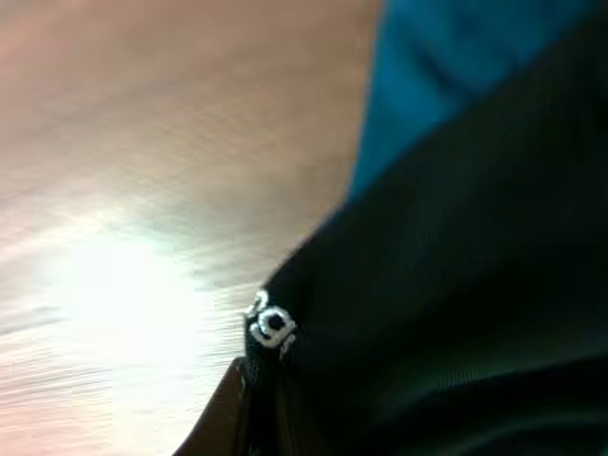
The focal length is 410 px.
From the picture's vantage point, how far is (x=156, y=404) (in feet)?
0.82

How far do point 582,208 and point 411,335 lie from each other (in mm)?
94

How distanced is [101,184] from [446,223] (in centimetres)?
21.5

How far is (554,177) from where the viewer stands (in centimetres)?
19.4

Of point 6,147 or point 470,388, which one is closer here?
point 470,388

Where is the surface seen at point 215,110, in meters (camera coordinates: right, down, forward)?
(-0.053, -0.070, 0.243)

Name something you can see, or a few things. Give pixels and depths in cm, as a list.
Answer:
- black polo (503, 279): 19.6 cm

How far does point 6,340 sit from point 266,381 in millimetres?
305

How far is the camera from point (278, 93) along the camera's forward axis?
23.3 centimetres

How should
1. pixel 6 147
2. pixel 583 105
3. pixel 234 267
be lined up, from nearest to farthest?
pixel 583 105
pixel 234 267
pixel 6 147

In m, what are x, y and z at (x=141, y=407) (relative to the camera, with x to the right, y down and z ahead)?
(-0.104, 0.114, 0.254)

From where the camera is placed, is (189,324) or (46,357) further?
(46,357)

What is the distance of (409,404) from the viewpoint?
0.20 m

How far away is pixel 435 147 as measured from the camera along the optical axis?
8.19 inches

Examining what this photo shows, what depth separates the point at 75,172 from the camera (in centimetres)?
27.3

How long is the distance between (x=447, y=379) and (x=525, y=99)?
0.13 metres

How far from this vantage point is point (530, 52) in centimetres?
19.7

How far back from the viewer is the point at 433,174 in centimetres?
20.6
